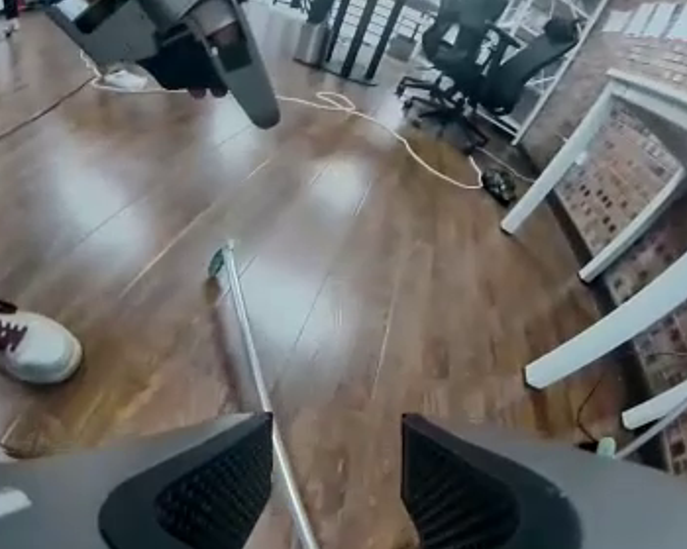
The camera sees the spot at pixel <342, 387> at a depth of 52.4 centimetres.
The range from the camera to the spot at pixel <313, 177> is 93.8 centimetres.
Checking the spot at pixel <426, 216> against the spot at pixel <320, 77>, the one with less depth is the spot at pixel <426, 216>.
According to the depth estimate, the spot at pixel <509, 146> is 252.0 centimetres from the camera.
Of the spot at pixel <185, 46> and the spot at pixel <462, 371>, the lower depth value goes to the spot at pixel <185, 46>.
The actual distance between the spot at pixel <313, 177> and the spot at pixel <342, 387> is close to 67.7 centimetres.
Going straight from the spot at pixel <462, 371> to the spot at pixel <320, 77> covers 206.0 centimetres.
